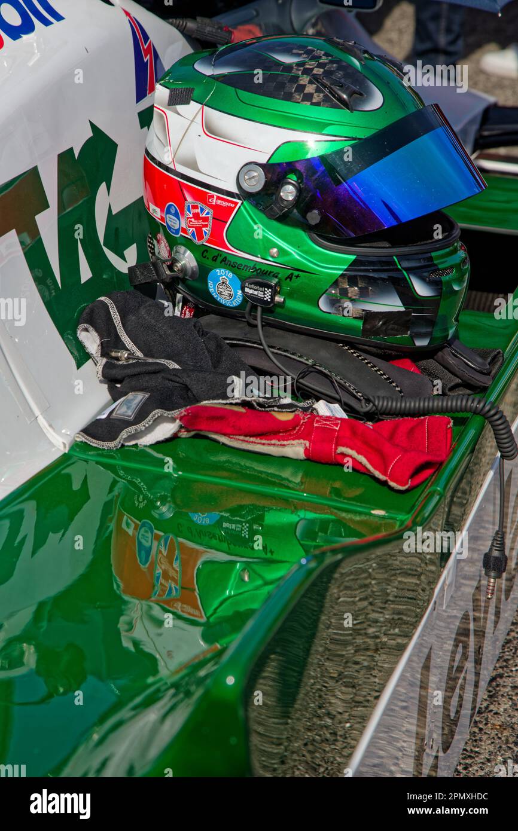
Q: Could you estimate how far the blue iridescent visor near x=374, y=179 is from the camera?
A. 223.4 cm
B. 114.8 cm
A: B.
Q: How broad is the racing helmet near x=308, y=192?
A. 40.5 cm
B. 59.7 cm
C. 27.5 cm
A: C.
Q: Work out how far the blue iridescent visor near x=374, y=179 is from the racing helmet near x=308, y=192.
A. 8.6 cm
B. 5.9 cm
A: B.
